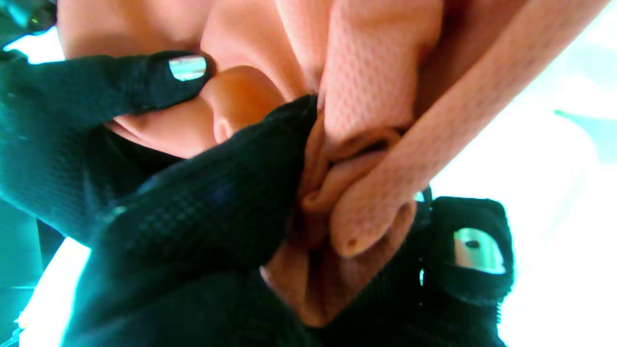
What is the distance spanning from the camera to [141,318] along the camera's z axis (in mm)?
48

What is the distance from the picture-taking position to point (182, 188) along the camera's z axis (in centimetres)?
5.7

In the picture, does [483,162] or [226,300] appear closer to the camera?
[226,300]

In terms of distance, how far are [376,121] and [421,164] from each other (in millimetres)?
16

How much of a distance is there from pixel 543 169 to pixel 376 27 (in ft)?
0.981

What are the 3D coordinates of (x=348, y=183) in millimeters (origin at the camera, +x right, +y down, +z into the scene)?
(10, 2, 71)

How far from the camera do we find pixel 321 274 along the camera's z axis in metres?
0.080

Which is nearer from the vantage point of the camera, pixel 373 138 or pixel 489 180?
pixel 373 138

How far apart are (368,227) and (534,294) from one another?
12.07 inches

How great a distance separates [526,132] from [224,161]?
32.0 centimetres

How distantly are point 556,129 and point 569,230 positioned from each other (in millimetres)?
99

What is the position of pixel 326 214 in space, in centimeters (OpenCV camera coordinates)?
(0.4, 1.0, 7.4)

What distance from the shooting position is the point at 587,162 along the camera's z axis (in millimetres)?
245

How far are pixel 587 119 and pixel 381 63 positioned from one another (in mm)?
299

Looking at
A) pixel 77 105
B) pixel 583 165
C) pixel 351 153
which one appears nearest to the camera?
pixel 351 153

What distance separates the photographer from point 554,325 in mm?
252

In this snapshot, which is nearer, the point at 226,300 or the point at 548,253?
the point at 226,300

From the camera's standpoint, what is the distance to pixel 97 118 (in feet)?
0.380

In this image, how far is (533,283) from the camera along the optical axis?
0.264 metres

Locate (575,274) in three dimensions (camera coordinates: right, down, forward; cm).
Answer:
(25.3, 9.3, 24.8)

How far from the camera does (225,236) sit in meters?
0.061

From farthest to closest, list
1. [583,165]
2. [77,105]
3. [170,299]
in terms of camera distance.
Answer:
[583,165]
[77,105]
[170,299]

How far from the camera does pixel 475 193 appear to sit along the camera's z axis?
297 mm
